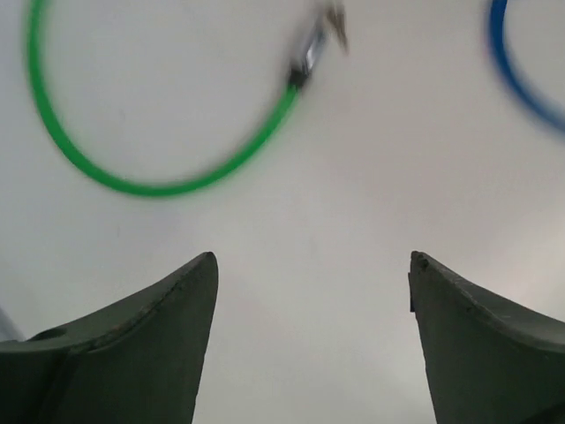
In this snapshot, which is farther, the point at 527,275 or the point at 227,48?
the point at 227,48

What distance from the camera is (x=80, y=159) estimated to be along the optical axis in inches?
15.62

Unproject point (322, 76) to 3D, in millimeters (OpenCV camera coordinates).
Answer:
(37, -123, 343)

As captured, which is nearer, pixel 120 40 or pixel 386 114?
pixel 386 114

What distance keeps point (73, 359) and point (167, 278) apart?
50 mm

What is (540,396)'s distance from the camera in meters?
0.058

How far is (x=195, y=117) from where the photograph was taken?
0.370m

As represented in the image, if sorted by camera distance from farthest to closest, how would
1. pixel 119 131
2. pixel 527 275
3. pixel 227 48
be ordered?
pixel 119 131
pixel 227 48
pixel 527 275

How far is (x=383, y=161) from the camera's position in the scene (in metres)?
0.334

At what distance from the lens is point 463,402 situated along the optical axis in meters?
0.090

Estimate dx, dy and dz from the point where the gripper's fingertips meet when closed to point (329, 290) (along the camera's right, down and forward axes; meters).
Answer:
(0.032, 0.054, 0.201)

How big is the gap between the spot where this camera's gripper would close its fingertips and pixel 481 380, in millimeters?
78

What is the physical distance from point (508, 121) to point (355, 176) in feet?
0.461

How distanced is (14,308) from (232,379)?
0.244 metres

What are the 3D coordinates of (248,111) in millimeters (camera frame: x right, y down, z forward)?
(-31, -93, 358)

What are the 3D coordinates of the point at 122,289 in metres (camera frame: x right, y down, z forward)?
(-0.159, 0.077, 0.394)

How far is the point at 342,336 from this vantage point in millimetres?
349

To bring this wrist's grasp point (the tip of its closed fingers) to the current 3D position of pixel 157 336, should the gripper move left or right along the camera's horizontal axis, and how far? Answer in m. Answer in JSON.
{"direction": "left", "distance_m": 0.043}

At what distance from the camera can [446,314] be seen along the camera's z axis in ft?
0.332

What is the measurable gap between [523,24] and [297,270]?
0.293 m

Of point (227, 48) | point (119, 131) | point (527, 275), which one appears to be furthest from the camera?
point (119, 131)

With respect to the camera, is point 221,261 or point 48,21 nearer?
point 221,261

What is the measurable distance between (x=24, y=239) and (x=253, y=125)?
269 millimetres

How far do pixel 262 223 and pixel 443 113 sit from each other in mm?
191

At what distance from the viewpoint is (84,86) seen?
393 millimetres

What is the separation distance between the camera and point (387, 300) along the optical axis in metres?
0.339

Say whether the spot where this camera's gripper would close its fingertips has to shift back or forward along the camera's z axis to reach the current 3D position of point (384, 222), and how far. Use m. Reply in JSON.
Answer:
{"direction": "forward", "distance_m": 0.188}
